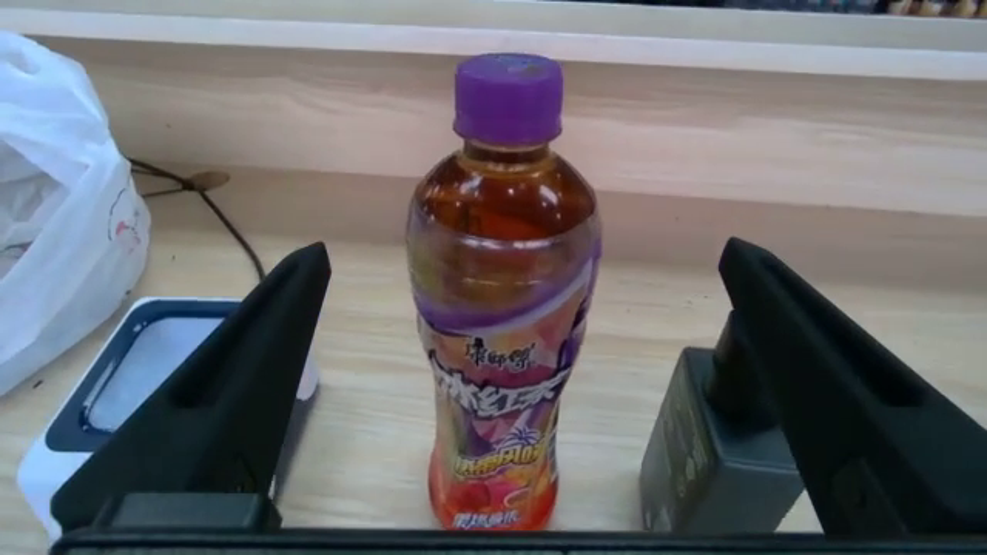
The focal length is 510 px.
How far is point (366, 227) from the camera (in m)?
0.49
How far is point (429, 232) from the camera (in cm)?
13.9
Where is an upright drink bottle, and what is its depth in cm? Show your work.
Position in the image: (500, 355)
Opposite edges: (412, 291), (592, 291)
Span in the image = 592 − 412 = 180 px
Actual span ≈ 5.5 cm
Depth = focal length × actual span ÷ span in the image = 510 × 5.5 ÷ 180 = 15.6 cm
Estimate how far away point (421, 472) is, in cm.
29.0
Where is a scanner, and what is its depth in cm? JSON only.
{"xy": [138, 363], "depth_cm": 26.4}
